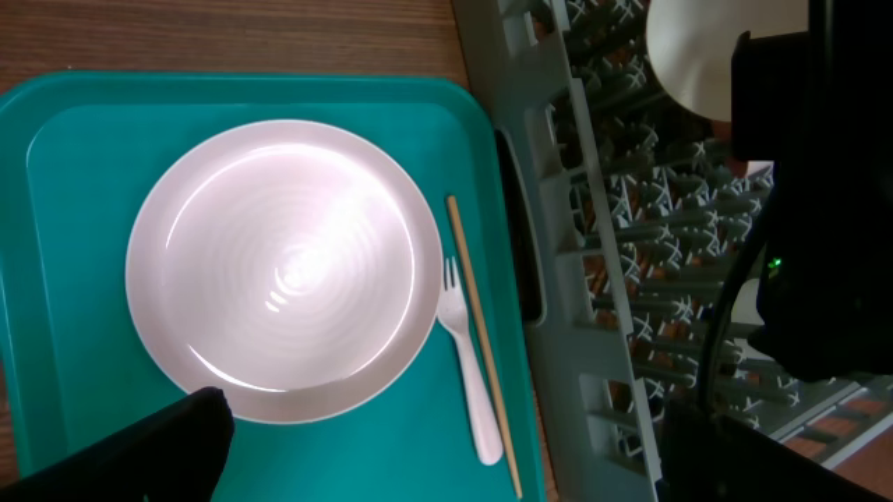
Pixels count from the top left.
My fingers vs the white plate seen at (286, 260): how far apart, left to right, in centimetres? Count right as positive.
-10.3
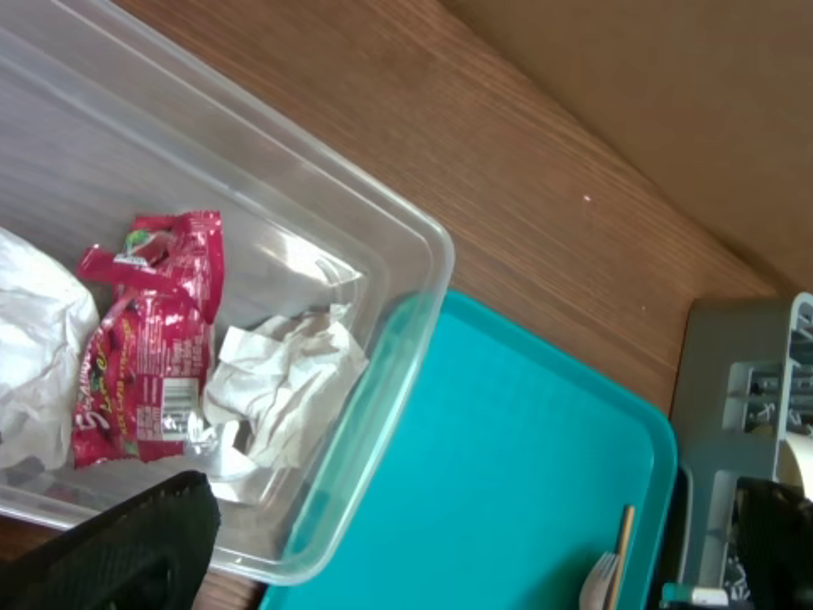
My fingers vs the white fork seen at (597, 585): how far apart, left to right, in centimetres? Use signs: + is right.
+9.4
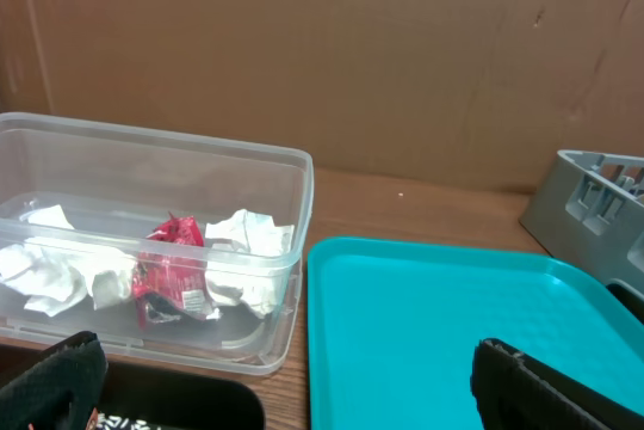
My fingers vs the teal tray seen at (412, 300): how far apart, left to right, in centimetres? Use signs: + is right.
+11.6
